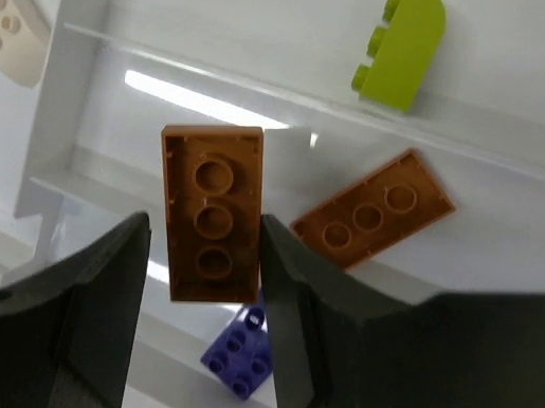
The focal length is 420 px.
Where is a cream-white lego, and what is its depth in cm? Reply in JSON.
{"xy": [8, 33], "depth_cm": 22.7}
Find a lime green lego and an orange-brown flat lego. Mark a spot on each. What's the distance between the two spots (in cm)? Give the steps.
Lime green lego: pixel (400, 45), depth: about 15.4 cm
Orange-brown flat lego: pixel (212, 211), depth: about 14.0 cm
Gap across the image: about 9.2 cm
Depth gap = 15.4 - 14.0 = 1.4 cm
Straight-line distance = sqrt(gap across the image^2 + depth gap^2) = sqrt(9.2^2 + 1.4^2) = 9.3 cm
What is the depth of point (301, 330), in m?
0.07
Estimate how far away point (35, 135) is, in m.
0.21
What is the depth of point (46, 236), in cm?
24.7
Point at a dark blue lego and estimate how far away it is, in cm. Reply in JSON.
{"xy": [240, 354], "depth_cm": 20.9}
